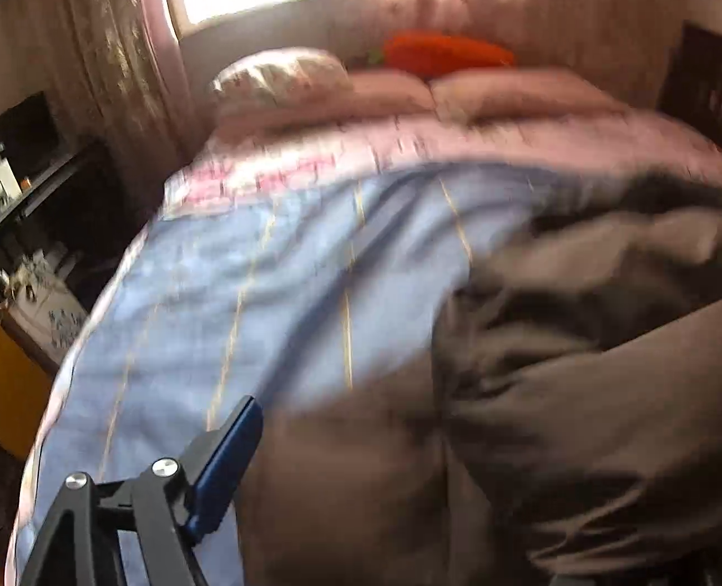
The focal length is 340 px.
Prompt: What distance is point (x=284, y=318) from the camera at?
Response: 39.5 centimetres.

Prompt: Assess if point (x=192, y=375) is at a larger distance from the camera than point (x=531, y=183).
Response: No.

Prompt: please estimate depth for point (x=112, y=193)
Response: 130.2 centimetres.

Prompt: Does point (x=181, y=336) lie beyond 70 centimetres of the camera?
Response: No.

